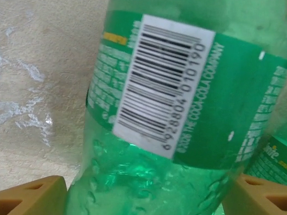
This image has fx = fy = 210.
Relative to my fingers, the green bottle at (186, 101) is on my right.
